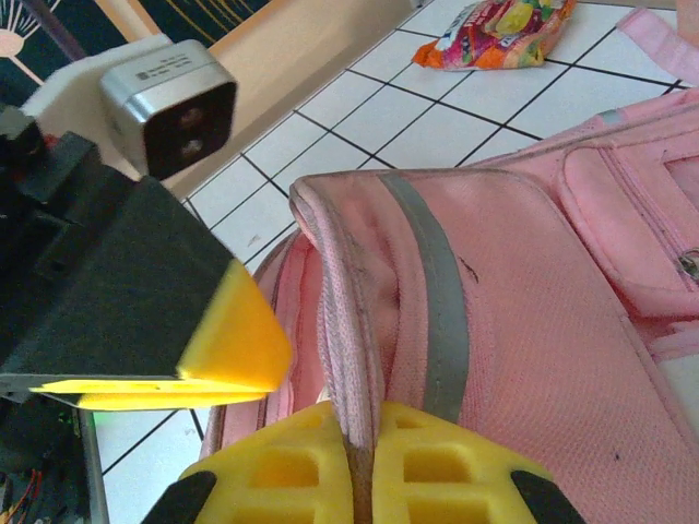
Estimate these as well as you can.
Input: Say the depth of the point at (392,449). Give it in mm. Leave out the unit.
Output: 70
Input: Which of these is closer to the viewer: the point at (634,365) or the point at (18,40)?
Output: point at (634,365)
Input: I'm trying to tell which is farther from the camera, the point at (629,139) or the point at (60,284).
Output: point at (629,139)
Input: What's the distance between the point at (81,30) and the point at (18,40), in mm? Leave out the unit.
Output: 68
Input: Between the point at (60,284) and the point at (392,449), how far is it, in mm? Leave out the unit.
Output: 84
